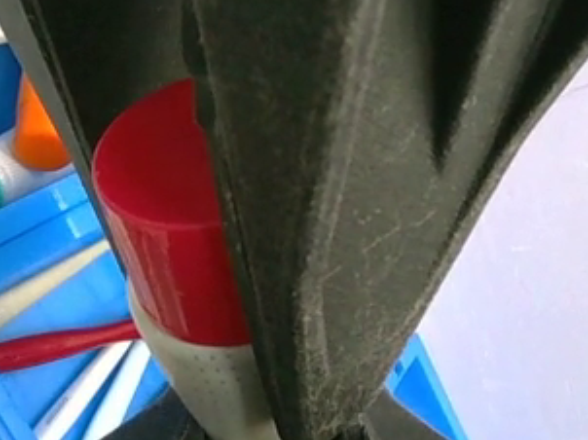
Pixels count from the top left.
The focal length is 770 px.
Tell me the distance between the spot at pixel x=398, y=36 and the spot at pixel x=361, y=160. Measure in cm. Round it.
Around 1 cm, point to point.

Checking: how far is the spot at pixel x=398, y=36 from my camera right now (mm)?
The camera is 65 mm from the spot at pixel x=398, y=36.

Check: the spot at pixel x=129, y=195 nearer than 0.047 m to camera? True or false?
False.

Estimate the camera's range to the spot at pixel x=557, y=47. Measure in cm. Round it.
8 cm.

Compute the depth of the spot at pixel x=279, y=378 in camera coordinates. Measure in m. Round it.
The depth is 0.08 m.

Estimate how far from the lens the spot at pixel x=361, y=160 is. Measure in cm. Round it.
Its depth is about 7 cm.

